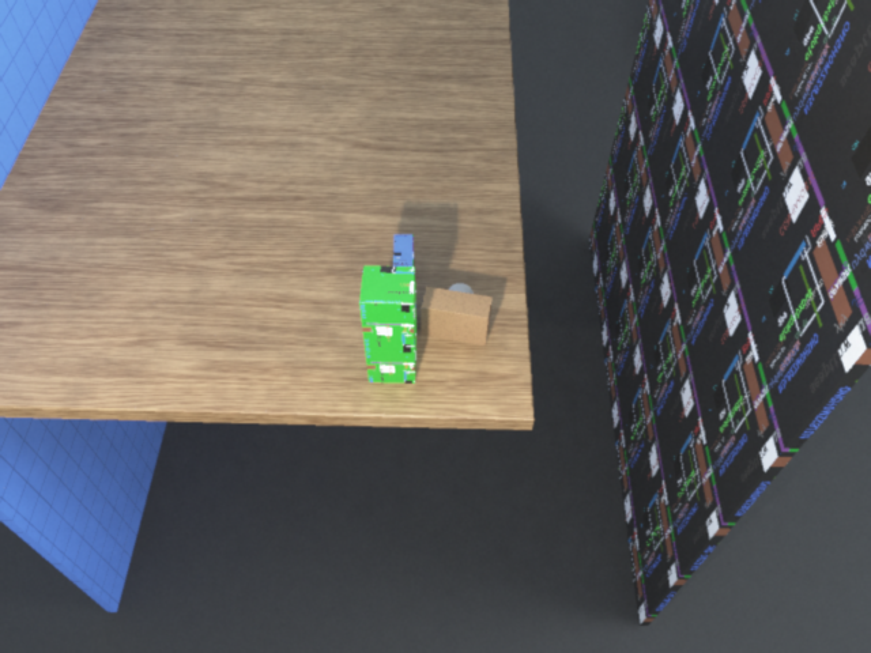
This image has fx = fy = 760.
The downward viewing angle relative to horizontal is 54 degrees.
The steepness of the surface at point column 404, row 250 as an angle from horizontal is 0 degrees.
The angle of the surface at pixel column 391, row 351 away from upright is 0 degrees.
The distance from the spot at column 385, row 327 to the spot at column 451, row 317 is 5.1 in.
